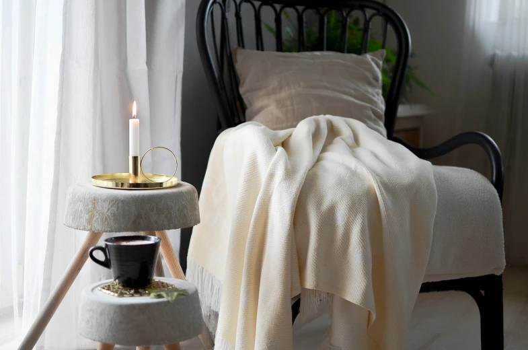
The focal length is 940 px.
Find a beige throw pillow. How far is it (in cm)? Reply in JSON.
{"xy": [310, 87], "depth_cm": 267.1}
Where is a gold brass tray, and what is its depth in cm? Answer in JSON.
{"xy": [137, 185], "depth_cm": 197.5}
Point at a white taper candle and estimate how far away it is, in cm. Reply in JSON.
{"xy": [134, 133], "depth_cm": 199.2}
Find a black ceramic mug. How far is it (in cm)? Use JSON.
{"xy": [130, 258], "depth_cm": 178.0}
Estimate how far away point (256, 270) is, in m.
2.057
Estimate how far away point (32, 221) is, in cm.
223.9
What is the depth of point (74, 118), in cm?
233.2
